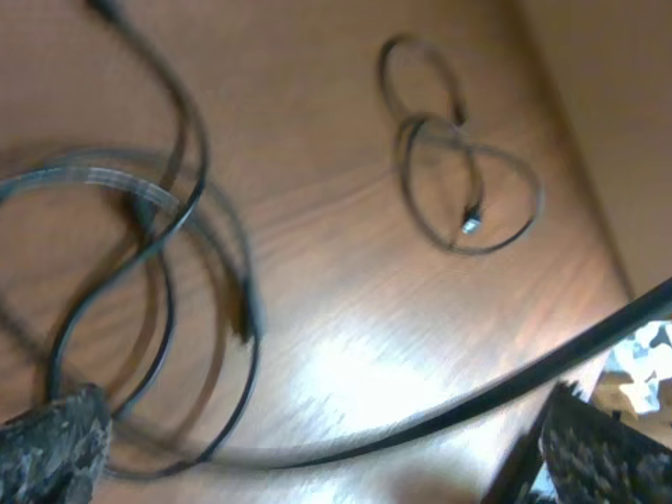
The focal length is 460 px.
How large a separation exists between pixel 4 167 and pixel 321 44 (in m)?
0.28

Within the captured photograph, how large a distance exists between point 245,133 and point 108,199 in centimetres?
11.5

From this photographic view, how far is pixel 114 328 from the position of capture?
25.6cm

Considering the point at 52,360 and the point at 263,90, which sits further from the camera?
the point at 263,90

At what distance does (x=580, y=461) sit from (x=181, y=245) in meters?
0.26

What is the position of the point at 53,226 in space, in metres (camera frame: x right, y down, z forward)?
(-0.155, -0.014, 0.248)

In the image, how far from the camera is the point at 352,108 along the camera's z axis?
425 mm

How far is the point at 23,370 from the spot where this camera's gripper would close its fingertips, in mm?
205

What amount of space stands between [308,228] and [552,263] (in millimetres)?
408

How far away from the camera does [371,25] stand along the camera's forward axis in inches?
18.57

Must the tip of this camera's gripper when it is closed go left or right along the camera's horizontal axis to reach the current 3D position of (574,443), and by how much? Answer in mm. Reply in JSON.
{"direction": "right", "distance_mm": 47}

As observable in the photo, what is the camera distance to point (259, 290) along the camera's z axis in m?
0.32

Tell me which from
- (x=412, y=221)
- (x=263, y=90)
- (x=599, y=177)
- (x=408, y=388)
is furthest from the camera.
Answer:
(x=599, y=177)

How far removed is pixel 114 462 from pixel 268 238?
0.555 feet

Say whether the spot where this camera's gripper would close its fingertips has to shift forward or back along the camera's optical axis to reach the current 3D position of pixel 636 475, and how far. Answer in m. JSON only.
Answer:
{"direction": "back", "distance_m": 0.025}

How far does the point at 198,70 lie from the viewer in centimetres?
32.7

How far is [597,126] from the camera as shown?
734mm

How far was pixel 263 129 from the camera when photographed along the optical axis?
0.35 metres

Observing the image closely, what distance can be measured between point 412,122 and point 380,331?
229mm

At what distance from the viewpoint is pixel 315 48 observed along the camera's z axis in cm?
41.1

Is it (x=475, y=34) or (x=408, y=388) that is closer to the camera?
(x=408, y=388)

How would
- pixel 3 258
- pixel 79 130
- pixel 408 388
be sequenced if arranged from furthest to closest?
1. pixel 408 388
2. pixel 79 130
3. pixel 3 258

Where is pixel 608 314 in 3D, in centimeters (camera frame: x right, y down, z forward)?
(42.4, 9.7, 70.3)

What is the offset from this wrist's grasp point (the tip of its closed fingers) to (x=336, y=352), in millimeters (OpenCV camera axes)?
(1, 44, 258)

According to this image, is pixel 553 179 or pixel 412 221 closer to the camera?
pixel 412 221

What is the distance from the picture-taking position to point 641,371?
1.98m

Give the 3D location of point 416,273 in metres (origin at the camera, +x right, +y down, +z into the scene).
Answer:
(0.076, 0.021, 0.433)
